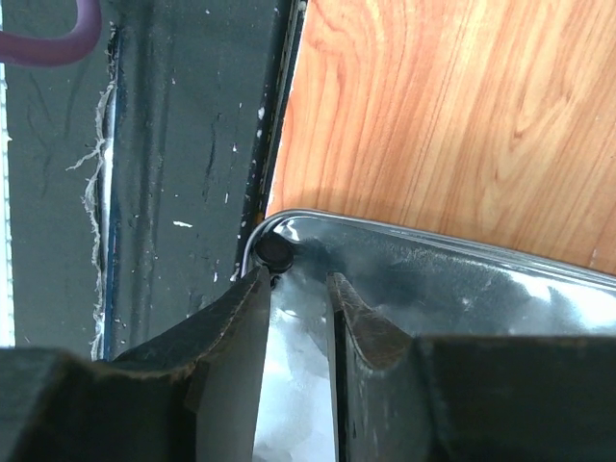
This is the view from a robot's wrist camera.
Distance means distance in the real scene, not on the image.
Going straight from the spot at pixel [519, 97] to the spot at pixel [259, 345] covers 0.116m.
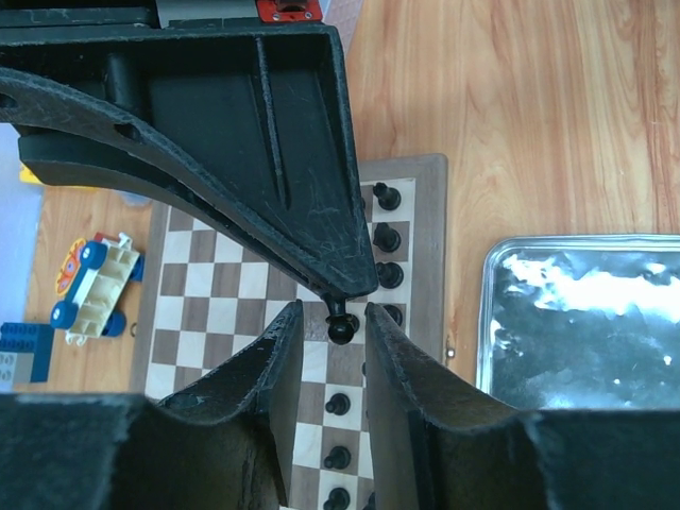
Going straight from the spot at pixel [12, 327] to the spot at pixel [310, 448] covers 0.389m.
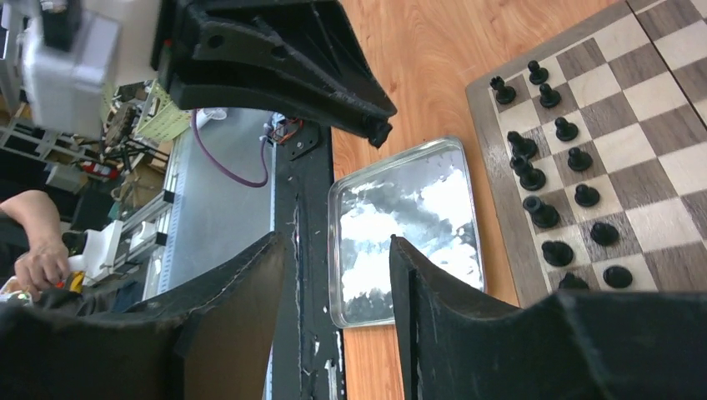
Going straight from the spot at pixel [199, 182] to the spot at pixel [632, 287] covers 0.782m.
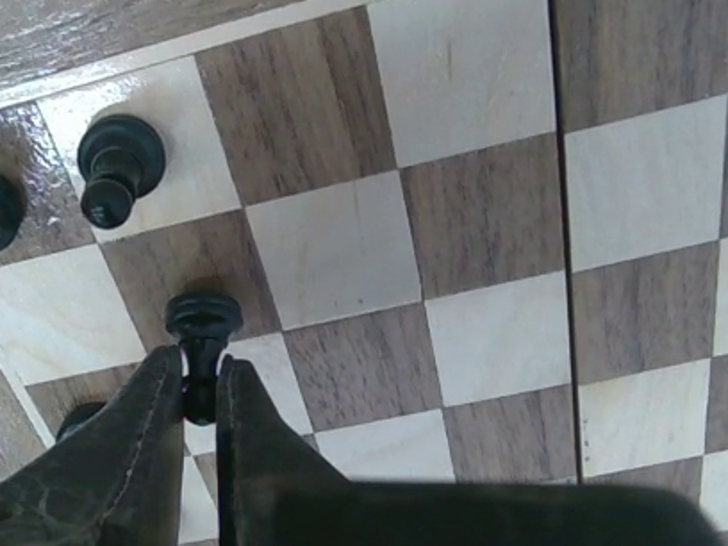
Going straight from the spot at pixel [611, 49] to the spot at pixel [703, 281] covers 0.056m.
